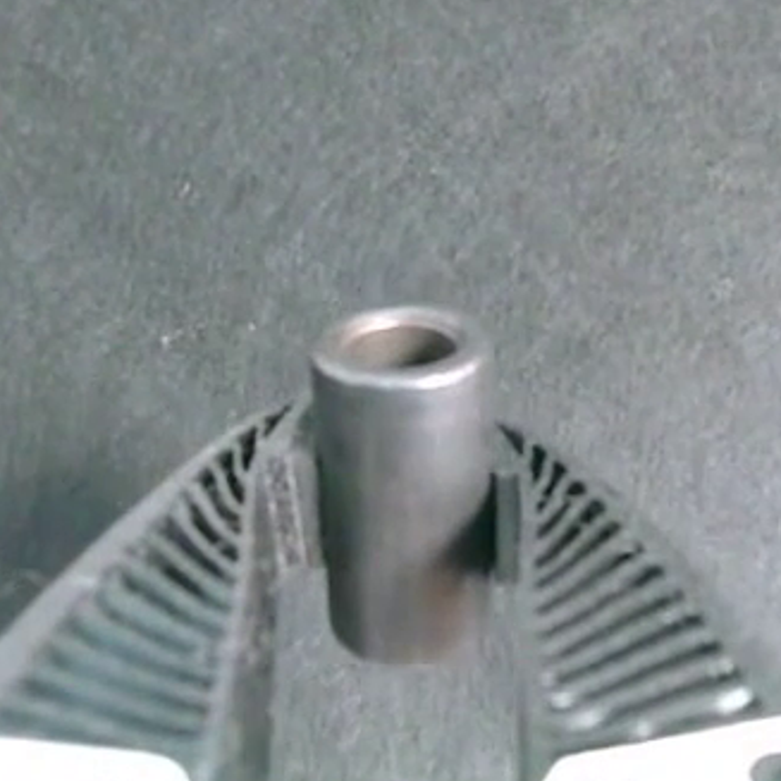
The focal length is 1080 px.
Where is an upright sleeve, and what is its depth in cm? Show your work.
Pixel: (402, 474)
Edges: (403, 306), (403, 662)
Span in the image = 662 - 306 = 356 px
Real span ≈ 4.1 cm
Depth = focal length · real span / span in the image = 1080 · 4.1 / 356 = 12.4 cm
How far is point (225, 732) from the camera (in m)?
0.085
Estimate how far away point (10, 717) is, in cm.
8.2
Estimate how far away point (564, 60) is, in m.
0.229
